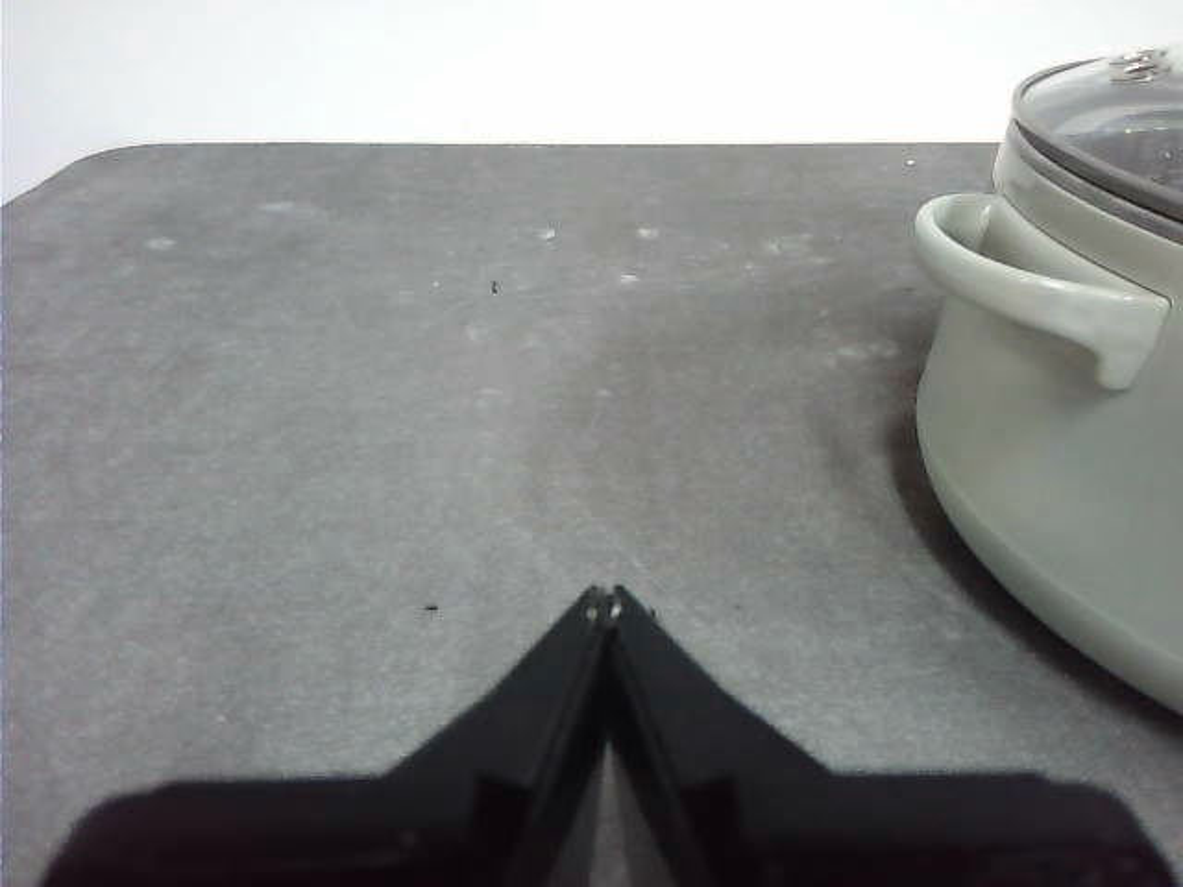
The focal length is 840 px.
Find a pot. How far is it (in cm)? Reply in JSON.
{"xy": [1061, 370], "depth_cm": 21.8}
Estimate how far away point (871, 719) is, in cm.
24.2
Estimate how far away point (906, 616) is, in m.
0.28
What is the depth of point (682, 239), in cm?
53.8
